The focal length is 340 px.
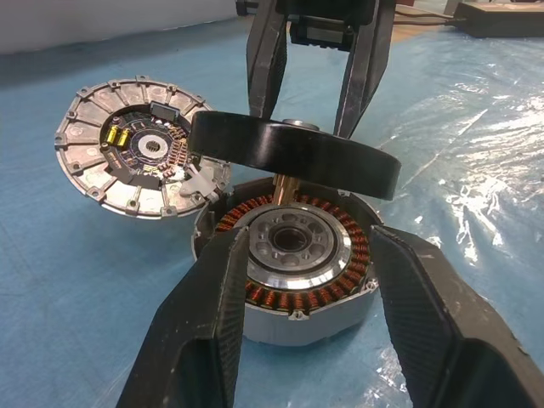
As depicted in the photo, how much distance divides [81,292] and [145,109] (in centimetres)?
10.7

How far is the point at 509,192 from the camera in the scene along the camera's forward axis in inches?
9.54

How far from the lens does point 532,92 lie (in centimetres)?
41.0

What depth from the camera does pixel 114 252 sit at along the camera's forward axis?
0.636ft

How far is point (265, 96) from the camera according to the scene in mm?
153

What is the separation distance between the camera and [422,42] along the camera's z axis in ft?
2.019

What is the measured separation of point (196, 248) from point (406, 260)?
0.103m

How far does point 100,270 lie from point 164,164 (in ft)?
0.227

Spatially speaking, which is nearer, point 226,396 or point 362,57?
point 226,396

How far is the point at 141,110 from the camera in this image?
19.0 centimetres

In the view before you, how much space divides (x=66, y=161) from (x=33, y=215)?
9.7cm

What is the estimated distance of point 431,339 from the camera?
0.066 metres

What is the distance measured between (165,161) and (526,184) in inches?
10.31

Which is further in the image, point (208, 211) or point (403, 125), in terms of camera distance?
point (403, 125)

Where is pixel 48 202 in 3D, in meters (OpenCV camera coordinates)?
(-0.159, -0.003, 0.231)

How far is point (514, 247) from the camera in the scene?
19.8 centimetres

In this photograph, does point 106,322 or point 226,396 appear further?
point 106,322

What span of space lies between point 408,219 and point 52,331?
0.686ft

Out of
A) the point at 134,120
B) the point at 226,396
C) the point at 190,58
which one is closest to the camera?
the point at 226,396

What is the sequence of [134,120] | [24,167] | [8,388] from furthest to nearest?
[24,167], [134,120], [8,388]

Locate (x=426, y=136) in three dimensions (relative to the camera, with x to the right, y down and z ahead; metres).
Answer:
(0.145, -0.067, 0.312)

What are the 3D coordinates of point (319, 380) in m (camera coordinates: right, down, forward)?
(0.019, 0.072, 0.137)

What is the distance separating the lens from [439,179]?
0.835 feet
